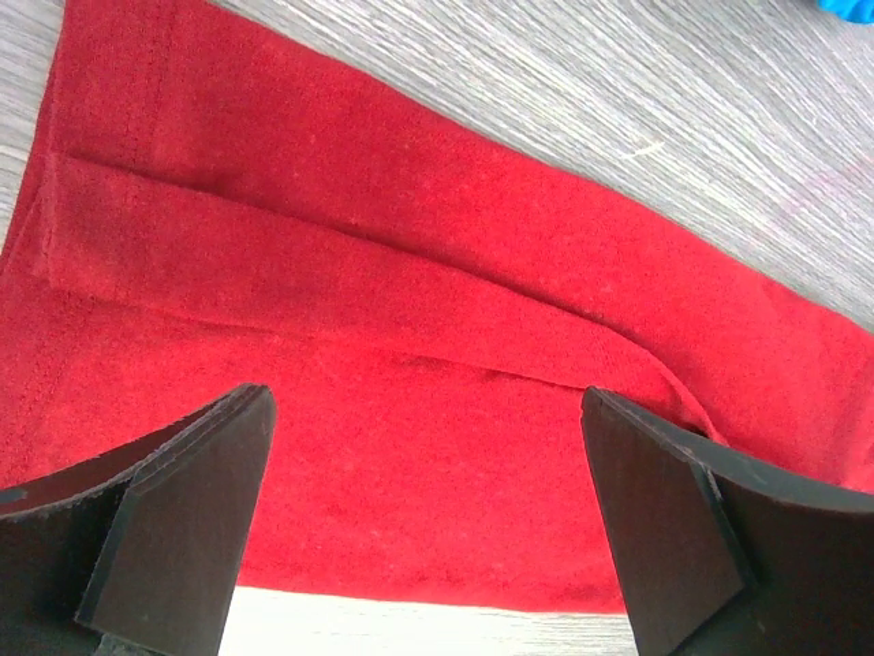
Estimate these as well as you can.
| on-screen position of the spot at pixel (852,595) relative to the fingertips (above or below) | Below |
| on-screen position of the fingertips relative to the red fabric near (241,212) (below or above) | Below |
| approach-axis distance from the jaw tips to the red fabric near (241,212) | 6.0 centimetres |
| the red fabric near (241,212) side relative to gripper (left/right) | Left |
